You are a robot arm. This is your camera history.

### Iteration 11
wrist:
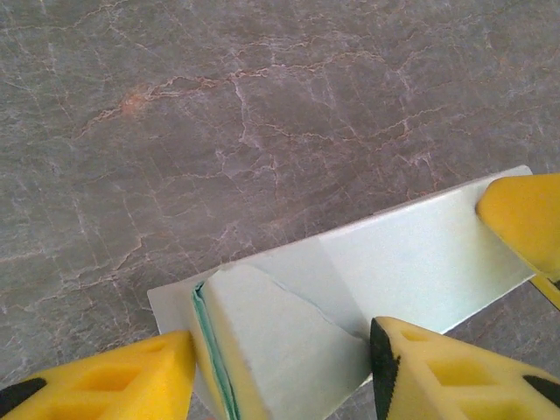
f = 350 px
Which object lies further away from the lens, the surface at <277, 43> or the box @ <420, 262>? The more distant is the surface at <277, 43>.

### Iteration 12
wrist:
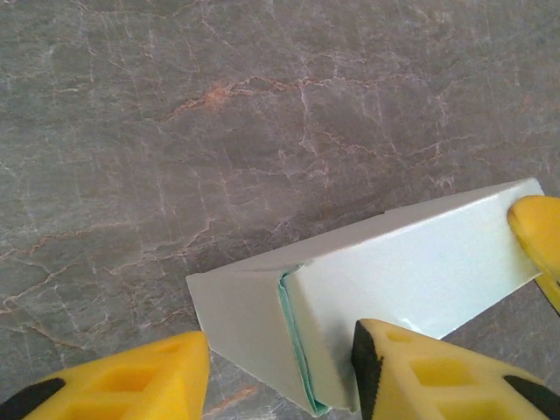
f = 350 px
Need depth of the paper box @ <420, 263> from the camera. 12.1cm or so.
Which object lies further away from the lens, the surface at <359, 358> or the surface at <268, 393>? It would be the surface at <268, 393>.
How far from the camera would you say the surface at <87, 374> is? I'd estimate 6.8cm.
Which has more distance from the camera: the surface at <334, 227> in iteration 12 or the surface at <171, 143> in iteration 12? The surface at <334, 227> in iteration 12 lies farther out.
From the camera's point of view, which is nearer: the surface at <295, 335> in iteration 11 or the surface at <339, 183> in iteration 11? The nearer one is the surface at <295, 335> in iteration 11.

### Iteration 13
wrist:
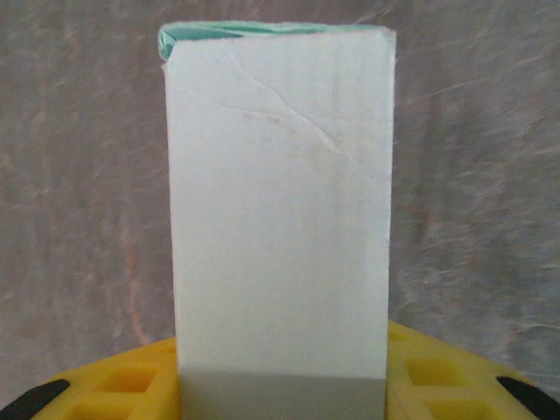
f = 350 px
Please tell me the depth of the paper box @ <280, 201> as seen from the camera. That's 6.3cm.
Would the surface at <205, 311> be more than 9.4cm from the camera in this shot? No.
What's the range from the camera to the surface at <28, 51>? Somewhere near 25.9cm.
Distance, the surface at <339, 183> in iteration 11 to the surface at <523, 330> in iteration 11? About 20.3cm.
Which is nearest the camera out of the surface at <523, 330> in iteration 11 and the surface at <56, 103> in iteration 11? The surface at <56, 103> in iteration 11 is closer.
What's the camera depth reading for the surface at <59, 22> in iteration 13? 23.7cm.
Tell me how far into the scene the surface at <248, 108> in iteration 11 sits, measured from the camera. About 21.2cm from the camera.
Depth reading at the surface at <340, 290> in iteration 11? Depth: 9.8cm.
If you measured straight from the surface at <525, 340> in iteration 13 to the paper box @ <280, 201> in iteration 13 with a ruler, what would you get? Roughly 13.6cm in a straight line.
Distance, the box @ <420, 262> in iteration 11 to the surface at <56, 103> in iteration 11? 17.9cm
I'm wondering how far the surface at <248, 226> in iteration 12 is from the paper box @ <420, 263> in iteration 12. Somewhere around 10.5cm.
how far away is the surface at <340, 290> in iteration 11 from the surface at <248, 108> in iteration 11 I'd say 14.7cm.
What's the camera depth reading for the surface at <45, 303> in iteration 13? Roughly 31.0cm from the viewpoint.
